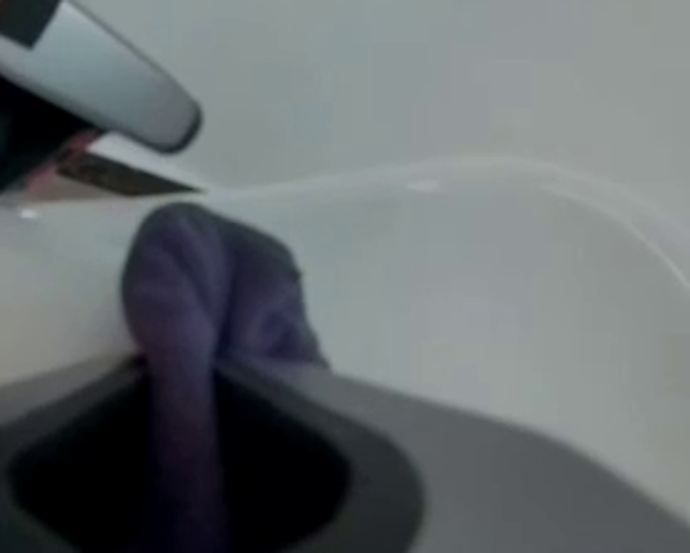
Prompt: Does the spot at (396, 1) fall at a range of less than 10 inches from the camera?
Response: No.

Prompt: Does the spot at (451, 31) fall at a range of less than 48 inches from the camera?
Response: Yes.

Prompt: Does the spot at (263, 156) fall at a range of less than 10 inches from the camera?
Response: No.

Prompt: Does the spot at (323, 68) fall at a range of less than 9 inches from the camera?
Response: No.

